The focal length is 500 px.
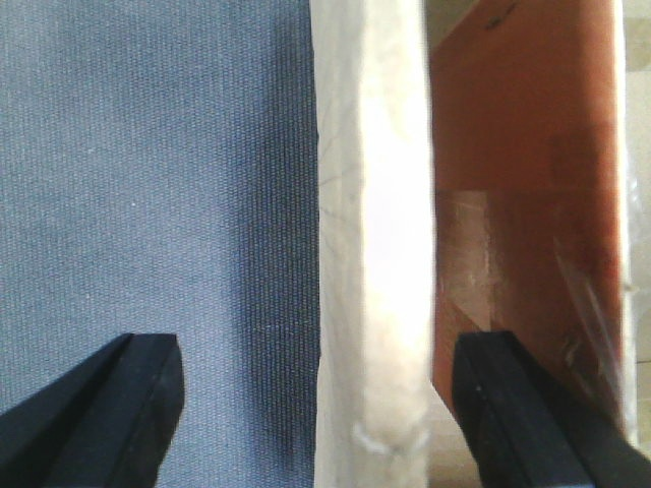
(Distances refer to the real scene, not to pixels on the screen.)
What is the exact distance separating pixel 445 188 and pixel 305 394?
0.123 m

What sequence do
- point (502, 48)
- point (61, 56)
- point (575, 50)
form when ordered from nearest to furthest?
point (575, 50) → point (502, 48) → point (61, 56)

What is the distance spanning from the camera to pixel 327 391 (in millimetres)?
126

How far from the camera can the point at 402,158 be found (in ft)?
0.232

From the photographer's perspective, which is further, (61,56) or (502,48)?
(61,56)

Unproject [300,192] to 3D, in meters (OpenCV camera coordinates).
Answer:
(-0.006, -0.014, 0.243)

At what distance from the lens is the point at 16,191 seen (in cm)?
23.4

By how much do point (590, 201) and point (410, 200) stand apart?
1.87 inches

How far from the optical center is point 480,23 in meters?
0.150

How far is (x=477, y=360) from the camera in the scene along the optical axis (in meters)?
0.094

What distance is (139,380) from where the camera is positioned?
94 mm

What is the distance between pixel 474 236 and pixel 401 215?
0.394 ft

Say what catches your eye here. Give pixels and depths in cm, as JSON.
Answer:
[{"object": "fabric", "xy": [131, 153], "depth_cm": 23.7}]

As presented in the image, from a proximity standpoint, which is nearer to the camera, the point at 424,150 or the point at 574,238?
the point at 424,150

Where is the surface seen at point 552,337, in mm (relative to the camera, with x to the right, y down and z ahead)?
(54, 26, 113)

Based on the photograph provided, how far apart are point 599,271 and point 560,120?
0.107 ft

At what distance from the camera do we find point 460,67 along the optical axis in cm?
17.1

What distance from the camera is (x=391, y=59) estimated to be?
7.1cm
